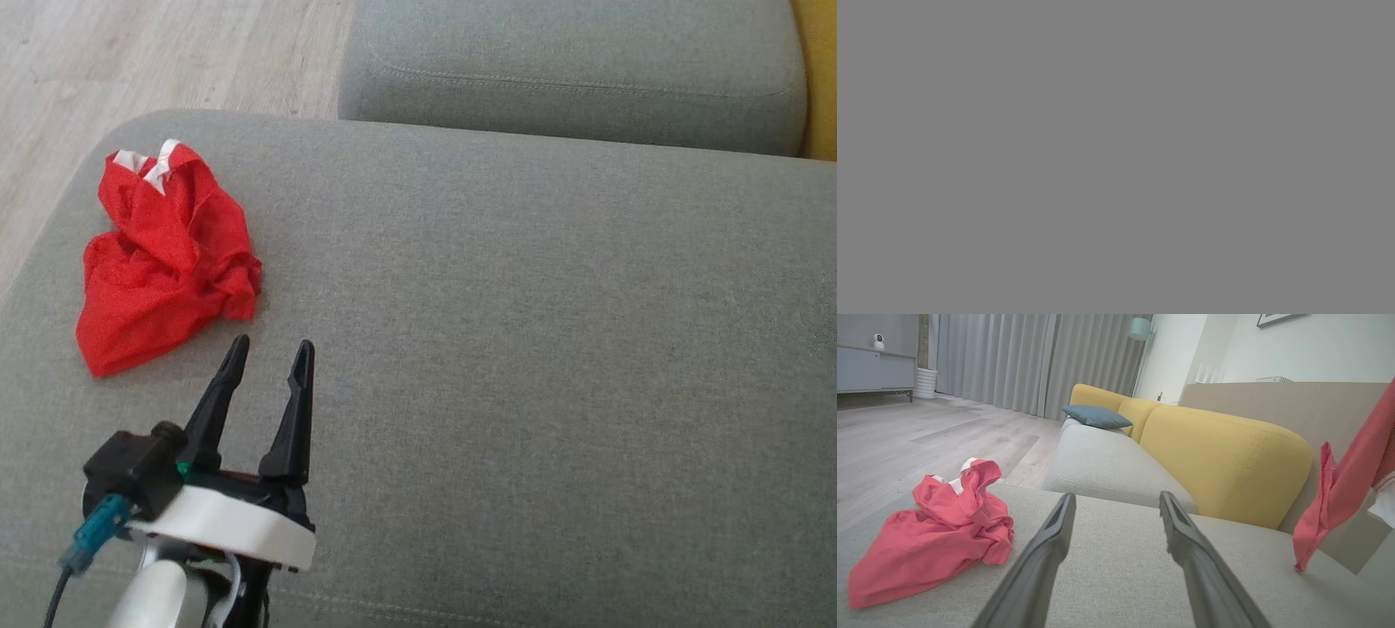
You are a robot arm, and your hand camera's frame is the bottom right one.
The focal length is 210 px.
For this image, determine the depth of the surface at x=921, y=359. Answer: About 245.7 centimeters
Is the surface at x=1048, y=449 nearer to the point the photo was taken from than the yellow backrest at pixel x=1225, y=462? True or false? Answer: False
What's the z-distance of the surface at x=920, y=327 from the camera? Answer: About 235.4 centimeters
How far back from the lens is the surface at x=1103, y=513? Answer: About 44.9 centimeters
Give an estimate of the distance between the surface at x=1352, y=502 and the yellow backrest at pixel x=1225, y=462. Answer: About 42.8 centimeters
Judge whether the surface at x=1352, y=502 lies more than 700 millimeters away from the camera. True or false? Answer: False
